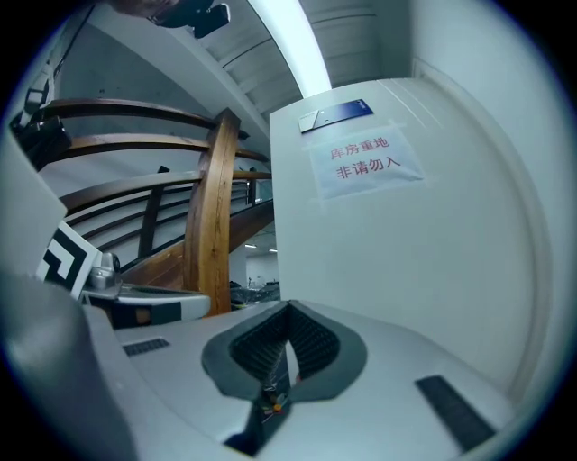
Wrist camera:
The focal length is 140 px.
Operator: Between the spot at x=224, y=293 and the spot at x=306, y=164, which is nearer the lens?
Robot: the spot at x=306, y=164
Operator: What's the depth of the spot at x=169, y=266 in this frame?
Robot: approximately 442 mm
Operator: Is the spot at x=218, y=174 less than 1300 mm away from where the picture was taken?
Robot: yes
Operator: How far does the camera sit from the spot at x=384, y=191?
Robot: approximately 297 mm
